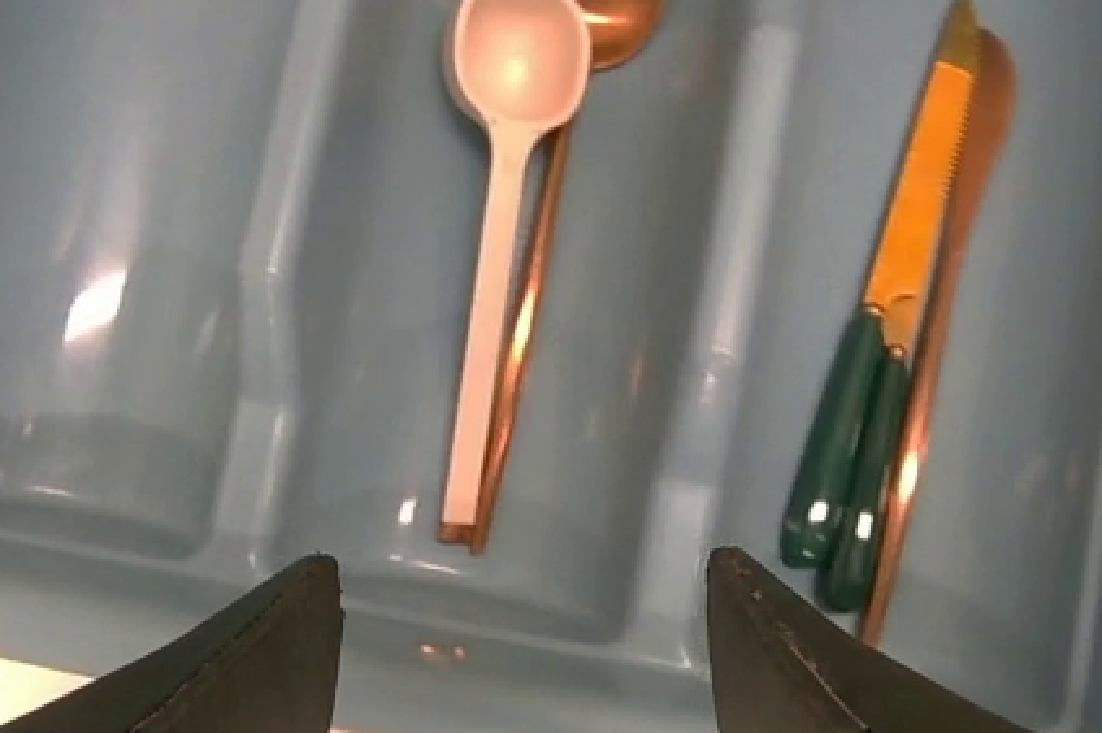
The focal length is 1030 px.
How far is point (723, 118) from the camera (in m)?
0.275
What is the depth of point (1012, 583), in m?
0.308
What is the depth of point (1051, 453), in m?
0.302
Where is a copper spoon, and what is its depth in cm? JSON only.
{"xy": [996, 89], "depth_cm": 33.2}
